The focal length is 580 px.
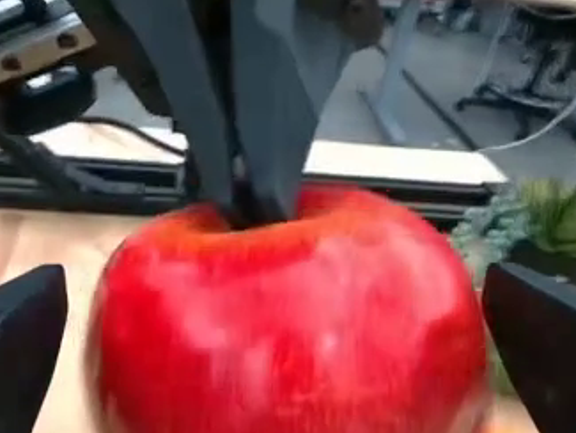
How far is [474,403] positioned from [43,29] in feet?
0.476

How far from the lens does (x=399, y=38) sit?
2.746 metres

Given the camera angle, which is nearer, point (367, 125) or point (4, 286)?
point (4, 286)

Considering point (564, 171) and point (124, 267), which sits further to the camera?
point (564, 171)

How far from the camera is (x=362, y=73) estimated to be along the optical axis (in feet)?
11.090

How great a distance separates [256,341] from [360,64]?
3.585 meters

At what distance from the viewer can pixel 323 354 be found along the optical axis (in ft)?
0.276

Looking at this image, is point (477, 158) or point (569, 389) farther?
point (477, 158)

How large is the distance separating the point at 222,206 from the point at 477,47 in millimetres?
4601

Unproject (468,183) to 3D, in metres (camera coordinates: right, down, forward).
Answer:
(0.200, -0.038, 0.671)

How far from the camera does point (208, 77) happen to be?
0.387 ft

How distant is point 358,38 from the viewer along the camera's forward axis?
0.503ft

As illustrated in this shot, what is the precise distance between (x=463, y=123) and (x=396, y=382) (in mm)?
3135

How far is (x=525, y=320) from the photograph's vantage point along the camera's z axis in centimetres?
10.0

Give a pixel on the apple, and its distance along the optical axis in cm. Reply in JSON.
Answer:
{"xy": [288, 345], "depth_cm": 8.4}

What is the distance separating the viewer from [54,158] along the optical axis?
498 millimetres

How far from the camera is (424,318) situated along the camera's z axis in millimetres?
91

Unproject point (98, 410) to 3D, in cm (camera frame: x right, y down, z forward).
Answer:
(-3.3, 3.4, 9.8)
